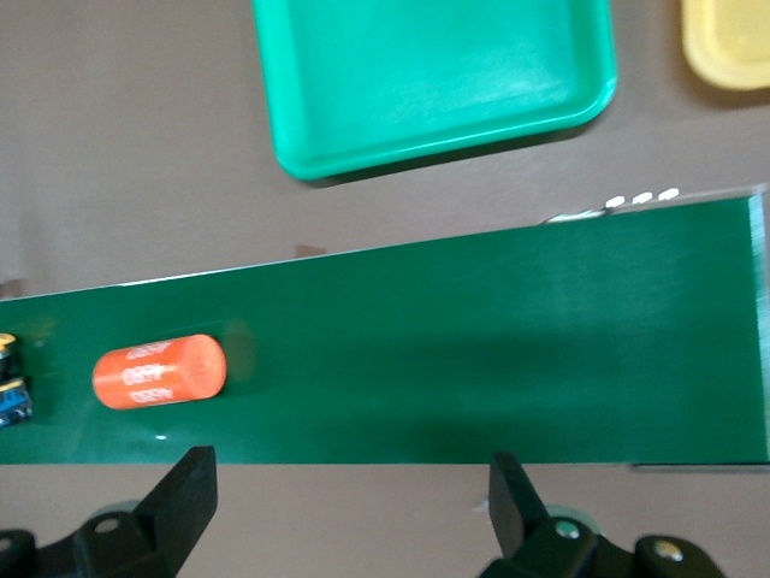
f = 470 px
Q: gripper to the yellow tray located at (726, 30): go left or go right?
(A) right
(B) left
A: A
Q: How far apart are the fingertips and the green tray located at (375, 83)?
(A) 63 cm
(B) 131 cm
(C) 15 cm
(D) 30 cm
A: D
Q: What side-to-side motion aligns the claw with the orange cylinder located at (185, 367)?
(A) left 13 cm
(B) right 13 cm
A: A
Q: Robot, how far forward along the tool axis is the orange cylinder located at (185, 367) from your fingertips?
(A) 10 cm
(B) 17 cm
A: B
Q: Ignoring left-right and up-down, how far ahead of the fingers along the gripper's pointing direction is the yellow tray located at (726, 30)?
(A) 11 cm
(B) 16 cm
(C) 23 cm
A: B
